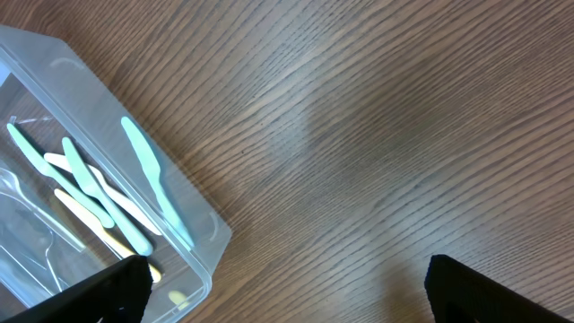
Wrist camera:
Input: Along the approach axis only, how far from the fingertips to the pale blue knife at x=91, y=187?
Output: 24 centimeters
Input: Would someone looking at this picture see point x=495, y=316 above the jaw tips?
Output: no
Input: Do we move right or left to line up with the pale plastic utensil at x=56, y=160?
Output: left
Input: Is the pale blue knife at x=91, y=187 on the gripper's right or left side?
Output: left
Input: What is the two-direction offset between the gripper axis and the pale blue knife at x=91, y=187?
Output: left 24 centimeters, down 11 centimeters
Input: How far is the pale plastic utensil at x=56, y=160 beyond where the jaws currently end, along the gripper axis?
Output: 25 centimeters
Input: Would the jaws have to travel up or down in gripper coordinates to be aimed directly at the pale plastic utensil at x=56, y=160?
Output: down
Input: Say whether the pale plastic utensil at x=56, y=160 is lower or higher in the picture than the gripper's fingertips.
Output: higher
